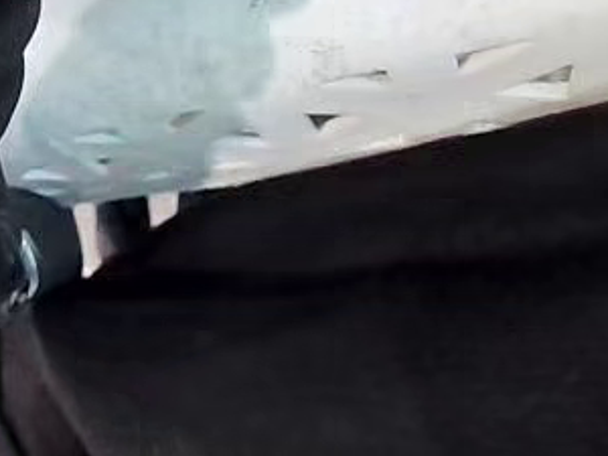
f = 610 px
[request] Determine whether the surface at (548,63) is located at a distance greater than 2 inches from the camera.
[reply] Yes.
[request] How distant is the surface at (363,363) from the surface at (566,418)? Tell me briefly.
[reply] 1.1 inches
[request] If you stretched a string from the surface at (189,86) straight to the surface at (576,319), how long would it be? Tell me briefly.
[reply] I get 2.7 inches.
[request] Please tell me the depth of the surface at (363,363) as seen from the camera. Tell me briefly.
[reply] Roughly 4.2 inches.
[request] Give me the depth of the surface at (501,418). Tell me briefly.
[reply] Close to 4.0 inches.
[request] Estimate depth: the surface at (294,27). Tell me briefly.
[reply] The camera is 3.2 inches from the surface at (294,27).
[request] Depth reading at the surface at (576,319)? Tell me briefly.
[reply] 4.0 inches.
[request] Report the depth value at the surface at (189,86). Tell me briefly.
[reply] Somewhere near 3.5 inches.
